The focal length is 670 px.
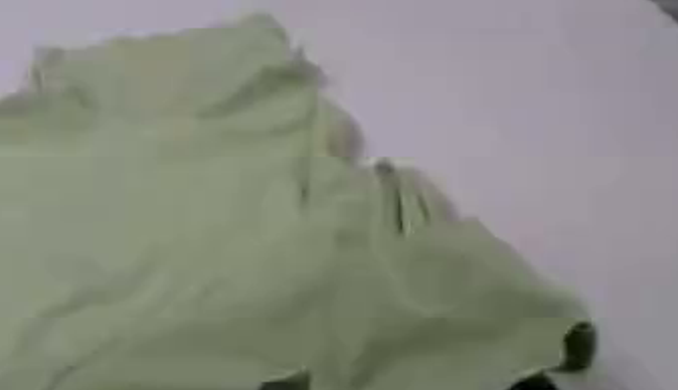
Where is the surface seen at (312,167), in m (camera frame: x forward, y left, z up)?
(0.375, 0.014, 0.014)

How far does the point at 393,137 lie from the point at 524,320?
181 millimetres

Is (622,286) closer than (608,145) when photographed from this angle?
Yes

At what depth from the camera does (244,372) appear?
0.835 ft

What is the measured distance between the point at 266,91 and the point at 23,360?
0.236 metres

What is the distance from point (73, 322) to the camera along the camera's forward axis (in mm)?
285

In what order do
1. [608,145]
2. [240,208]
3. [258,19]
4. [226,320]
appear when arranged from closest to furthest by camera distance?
[226,320], [240,208], [608,145], [258,19]

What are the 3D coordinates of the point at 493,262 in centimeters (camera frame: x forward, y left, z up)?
(27.4, -6.5, -2.8)

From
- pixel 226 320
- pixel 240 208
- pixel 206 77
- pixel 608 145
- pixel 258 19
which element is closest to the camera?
pixel 226 320

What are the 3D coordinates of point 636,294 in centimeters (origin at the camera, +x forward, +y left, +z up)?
(29.7, -13.9, -4.6)

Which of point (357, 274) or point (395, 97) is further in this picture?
point (395, 97)

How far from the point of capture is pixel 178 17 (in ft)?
1.795

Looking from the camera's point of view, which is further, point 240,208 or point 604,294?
point 240,208

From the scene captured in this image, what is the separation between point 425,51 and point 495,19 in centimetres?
9.3

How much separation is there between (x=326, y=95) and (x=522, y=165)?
0.451 ft

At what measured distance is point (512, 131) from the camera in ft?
1.358

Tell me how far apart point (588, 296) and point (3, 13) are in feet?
1.600

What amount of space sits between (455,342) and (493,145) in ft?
0.594

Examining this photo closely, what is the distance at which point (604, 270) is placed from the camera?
31.1 centimetres

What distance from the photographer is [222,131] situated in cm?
40.7

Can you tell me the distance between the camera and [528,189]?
36.4 centimetres

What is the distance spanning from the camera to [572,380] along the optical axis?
25.9 cm

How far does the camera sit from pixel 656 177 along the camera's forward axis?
1.224 feet
